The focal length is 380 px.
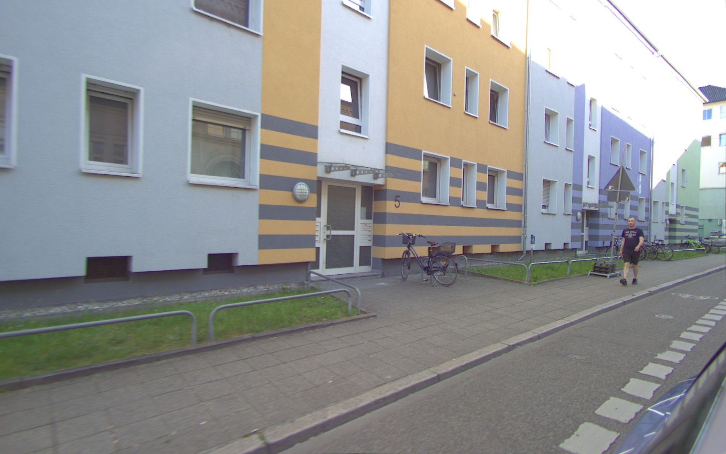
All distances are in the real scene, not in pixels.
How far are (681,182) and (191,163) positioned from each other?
33.6 meters

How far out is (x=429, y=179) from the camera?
1100 centimetres

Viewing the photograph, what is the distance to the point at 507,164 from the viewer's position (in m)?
13.1

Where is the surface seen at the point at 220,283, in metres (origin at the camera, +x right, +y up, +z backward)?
(-2.49, -1.06, -6.78)

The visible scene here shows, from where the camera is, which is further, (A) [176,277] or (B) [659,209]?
(B) [659,209]

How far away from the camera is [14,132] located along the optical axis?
486cm

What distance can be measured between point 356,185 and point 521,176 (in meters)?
7.69

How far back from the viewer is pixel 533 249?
44.3 ft

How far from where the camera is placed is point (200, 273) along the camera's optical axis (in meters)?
6.53

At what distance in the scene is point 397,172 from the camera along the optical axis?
28.4 ft

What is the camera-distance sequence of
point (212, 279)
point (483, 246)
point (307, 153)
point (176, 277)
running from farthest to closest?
point (483, 246) → point (307, 153) → point (212, 279) → point (176, 277)

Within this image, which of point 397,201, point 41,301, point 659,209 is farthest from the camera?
point 659,209

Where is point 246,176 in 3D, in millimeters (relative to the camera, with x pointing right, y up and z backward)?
(-2159, 863, -7236)

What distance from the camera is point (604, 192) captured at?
1855cm

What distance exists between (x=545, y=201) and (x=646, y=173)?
38.7 ft

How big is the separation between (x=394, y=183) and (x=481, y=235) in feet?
14.0

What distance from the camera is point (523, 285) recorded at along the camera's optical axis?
8.58 meters

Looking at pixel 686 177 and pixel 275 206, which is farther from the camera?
pixel 686 177

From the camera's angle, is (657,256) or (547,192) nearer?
(547,192)

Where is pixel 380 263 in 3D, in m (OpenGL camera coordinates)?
(0.56, -0.99, -9.44)

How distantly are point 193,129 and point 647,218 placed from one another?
2596 centimetres

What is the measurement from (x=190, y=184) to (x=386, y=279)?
4.87 meters

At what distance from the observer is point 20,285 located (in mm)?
5010
